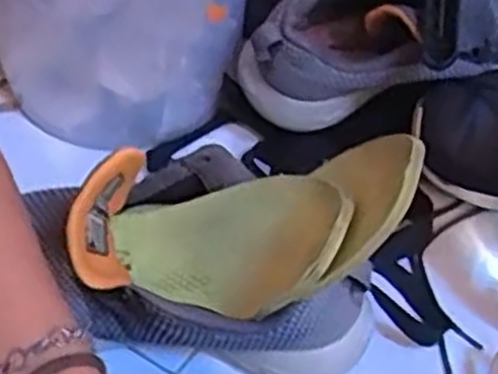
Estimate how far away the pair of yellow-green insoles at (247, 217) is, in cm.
49.5
